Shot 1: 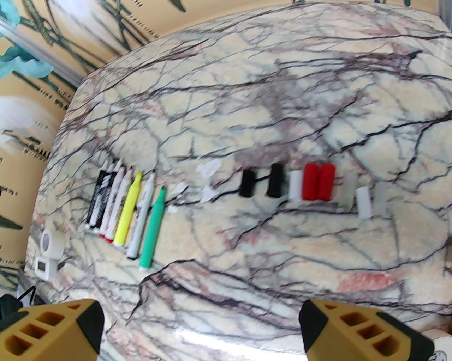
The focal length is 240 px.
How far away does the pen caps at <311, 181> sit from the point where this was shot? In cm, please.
approximately 23cm
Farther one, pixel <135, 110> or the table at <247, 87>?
pixel <135, 110>
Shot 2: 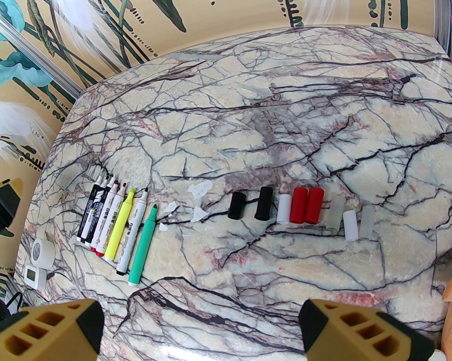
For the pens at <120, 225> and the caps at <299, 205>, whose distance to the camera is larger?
the pens
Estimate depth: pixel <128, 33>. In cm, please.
approximately 52cm
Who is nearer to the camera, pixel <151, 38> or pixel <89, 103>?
pixel <151, 38>
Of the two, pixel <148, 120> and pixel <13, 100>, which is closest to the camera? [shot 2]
pixel <148, 120>
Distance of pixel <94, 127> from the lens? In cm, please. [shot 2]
approximately 54cm
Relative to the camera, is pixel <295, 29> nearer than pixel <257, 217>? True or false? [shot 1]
false
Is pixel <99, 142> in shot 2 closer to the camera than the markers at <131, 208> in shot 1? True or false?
false
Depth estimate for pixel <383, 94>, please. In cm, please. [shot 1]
approximately 22cm
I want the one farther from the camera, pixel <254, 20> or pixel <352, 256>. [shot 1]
pixel <254, 20>
